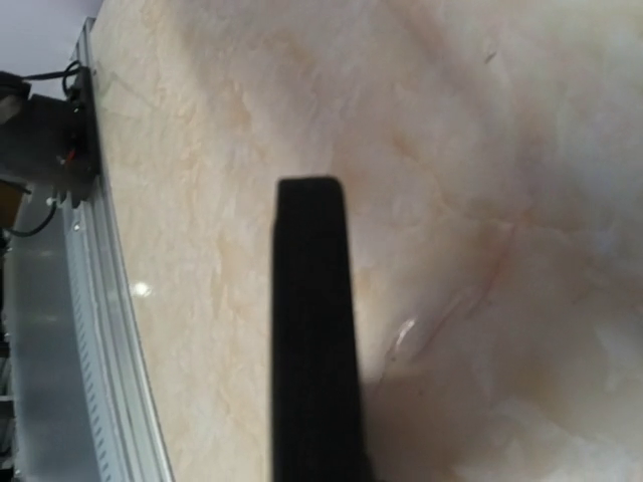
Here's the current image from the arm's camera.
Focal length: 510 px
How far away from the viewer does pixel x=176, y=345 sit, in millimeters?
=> 317
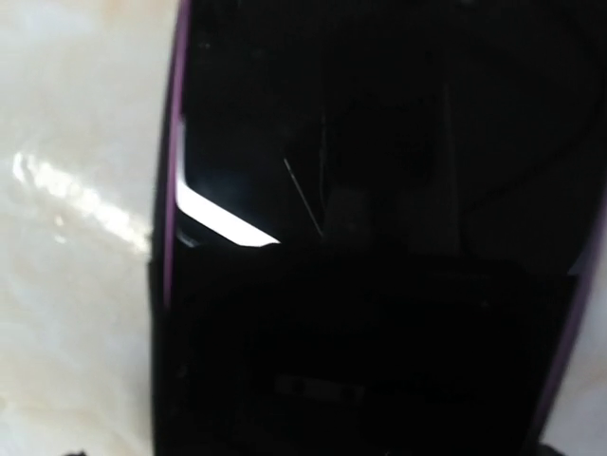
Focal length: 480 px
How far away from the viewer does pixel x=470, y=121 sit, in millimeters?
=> 81
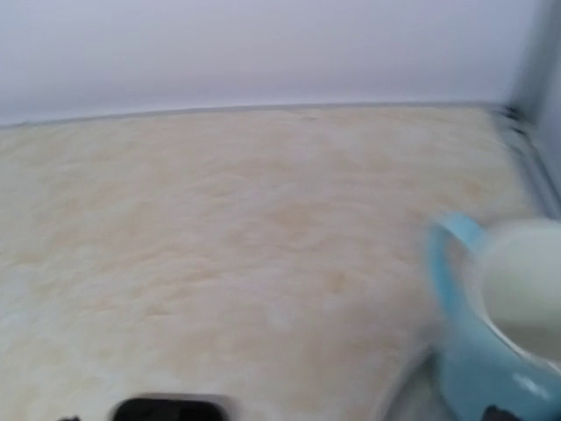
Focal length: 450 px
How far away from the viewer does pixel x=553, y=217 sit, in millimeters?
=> 366
